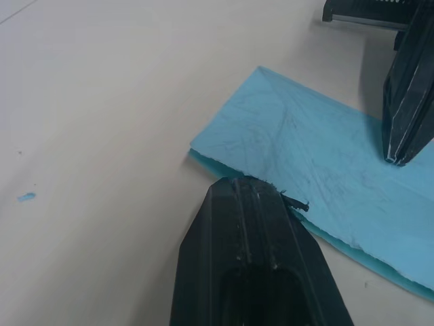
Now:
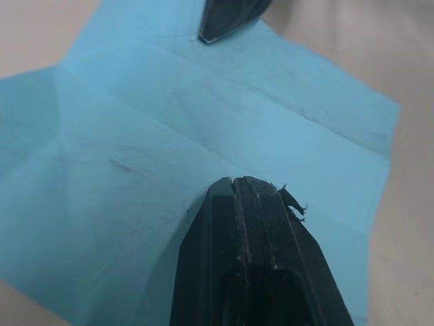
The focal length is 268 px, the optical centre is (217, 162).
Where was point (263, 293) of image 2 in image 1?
on the gripper
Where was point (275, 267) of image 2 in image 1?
on the gripper
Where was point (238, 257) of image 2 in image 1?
on the gripper
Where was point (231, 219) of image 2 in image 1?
on the gripper
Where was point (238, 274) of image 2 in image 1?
on the gripper
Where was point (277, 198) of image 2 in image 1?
on the gripper
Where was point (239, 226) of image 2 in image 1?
on the gripper
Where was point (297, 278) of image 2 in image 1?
on the gripper
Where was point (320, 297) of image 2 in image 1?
on the gripper
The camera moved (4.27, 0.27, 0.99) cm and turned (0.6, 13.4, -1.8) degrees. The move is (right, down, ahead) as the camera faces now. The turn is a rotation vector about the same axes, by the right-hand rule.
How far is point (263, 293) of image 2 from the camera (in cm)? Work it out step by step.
Same point in image 1: it moves with the camera, so can't triangulate
Estimated depth ≈ 5.6 cm
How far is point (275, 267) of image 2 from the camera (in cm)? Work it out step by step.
Same point in image 1: it moves with the camera, so can't triangulate
Estimated depth ≈ 5.6 cm
